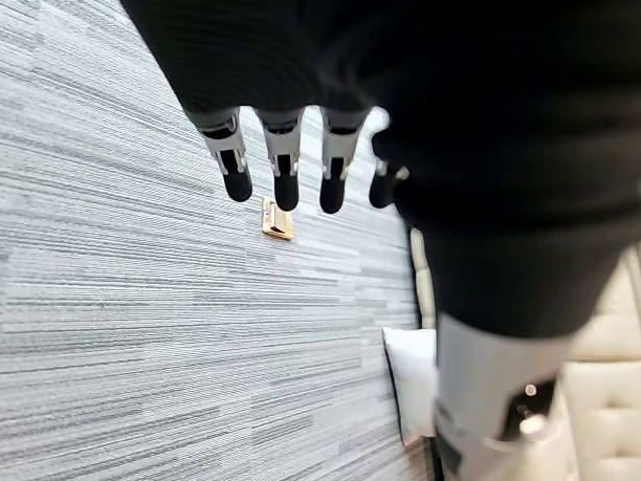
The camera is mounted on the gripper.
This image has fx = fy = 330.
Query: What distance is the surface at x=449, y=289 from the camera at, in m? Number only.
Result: 0.059
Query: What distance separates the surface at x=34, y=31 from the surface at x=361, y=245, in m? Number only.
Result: 0.949
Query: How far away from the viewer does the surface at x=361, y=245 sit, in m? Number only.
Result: 1.171
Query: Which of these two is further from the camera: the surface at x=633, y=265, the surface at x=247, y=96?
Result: surface at x=633, y=265
